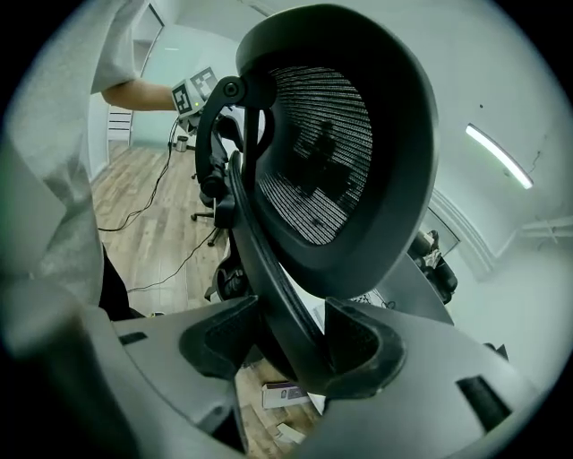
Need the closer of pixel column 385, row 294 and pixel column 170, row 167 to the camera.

That's pixel column 385, row 294.

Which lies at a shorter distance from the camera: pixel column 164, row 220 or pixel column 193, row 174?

Pixel column 164, row 220 is in front.

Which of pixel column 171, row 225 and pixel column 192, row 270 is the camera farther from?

Pixel column 171, row 225 is farther.

